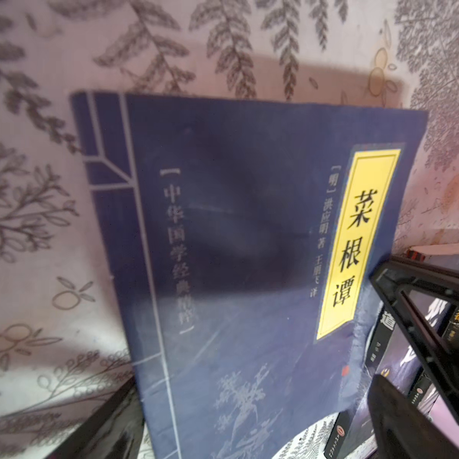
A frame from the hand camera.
Q: Would pushing the yellow label @ (373, 165) away from the navy book @ (248, 196) send it rightward in this image?
A: yes
Q: Seen by the camera, which item is not farther left, the yellow label @ (373, 165) or the navy book @ (248, 196)?
A: the yellow label
